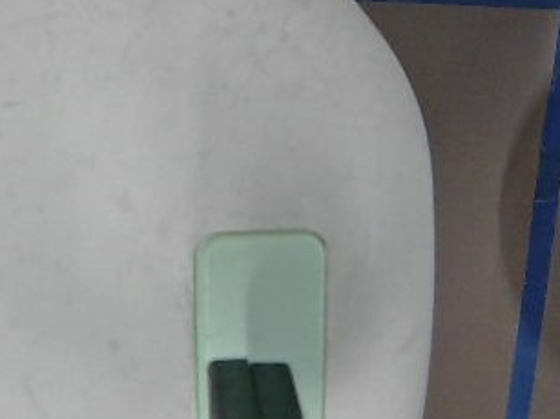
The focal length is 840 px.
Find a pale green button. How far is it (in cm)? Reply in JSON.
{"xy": [258, 279], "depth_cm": 16.6}
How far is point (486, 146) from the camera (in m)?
0.35
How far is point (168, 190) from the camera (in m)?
0.16
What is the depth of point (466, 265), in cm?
36.0
